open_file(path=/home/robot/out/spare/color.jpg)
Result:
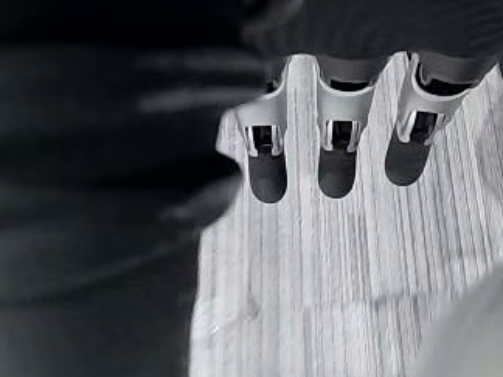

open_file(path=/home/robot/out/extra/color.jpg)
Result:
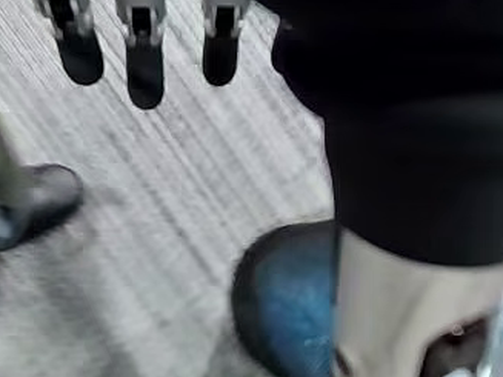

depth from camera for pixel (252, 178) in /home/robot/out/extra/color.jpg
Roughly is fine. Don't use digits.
fifty-five centimetres

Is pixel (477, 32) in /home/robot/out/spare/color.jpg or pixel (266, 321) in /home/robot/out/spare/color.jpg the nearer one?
pixel (477, 32) in /home/robot/out/spare/color.jpg

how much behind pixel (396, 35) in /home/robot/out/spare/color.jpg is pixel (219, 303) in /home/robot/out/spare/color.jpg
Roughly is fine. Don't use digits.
sixty-one centimetres

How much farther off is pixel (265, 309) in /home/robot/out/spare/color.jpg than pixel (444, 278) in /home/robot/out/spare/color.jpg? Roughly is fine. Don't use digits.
ten centimetres

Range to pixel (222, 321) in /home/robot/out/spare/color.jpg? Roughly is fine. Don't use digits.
sixty-six centimetres

